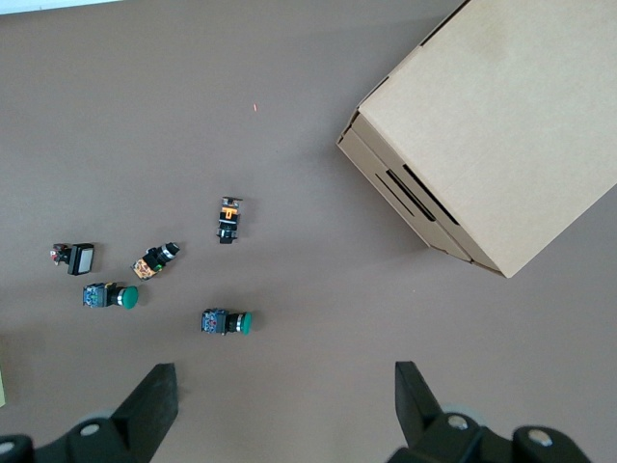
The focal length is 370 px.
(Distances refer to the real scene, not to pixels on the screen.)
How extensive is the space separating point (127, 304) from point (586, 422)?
84.8 cm

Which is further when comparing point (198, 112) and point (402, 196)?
point (198, 112)

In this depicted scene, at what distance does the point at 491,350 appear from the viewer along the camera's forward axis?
667 mm

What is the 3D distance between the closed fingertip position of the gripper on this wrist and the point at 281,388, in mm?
547

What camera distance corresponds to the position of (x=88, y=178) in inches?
24.41

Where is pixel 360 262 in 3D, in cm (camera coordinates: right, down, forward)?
(8.5, 5.2, 64.6)

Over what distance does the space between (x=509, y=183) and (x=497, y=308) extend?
1.163 feet

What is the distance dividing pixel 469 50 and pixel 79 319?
0.706 meters

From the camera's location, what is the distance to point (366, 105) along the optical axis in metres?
0.377

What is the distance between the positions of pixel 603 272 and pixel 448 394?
351 mm

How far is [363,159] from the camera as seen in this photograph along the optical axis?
1.766ft

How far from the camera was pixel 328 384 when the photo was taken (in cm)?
66.5

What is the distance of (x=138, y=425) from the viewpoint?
0.117 m

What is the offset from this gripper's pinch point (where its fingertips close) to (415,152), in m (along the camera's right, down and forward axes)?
(0.118, -0.142, 0.217)

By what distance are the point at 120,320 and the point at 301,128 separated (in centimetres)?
45.4

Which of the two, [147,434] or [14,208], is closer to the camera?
[147,434]

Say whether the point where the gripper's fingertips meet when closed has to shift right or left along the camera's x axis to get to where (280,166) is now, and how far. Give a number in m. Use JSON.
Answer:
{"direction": "left", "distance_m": 0.041}

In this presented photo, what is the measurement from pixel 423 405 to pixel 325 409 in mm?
615

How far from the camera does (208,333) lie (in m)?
0.651

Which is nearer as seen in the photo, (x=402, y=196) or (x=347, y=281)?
(x=402, y=196)

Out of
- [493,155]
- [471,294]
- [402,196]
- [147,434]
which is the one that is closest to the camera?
[147,434]

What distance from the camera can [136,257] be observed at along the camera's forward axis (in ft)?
2.081

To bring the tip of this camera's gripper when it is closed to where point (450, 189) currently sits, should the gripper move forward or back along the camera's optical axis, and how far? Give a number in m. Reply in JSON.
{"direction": "forward", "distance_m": 0.222}

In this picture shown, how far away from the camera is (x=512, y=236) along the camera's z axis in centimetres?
39.1

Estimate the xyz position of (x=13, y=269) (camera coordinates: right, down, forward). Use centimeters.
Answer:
(-50.6, 6.2, 63.0)

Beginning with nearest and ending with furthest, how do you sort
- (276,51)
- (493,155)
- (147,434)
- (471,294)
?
(147,434), (493,155), (276,51), (471,294)

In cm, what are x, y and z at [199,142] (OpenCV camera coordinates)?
(-18.6, -15.1, 61.9)
